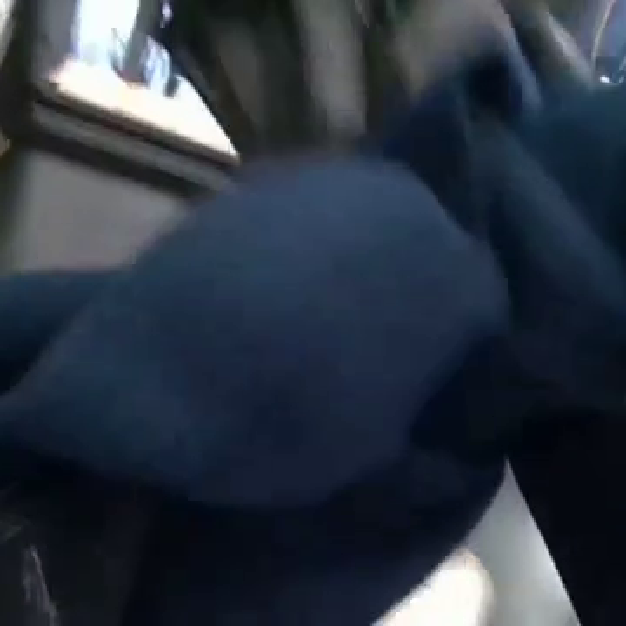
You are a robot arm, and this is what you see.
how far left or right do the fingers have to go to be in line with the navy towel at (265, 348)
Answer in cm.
left by 1.4 centimeters
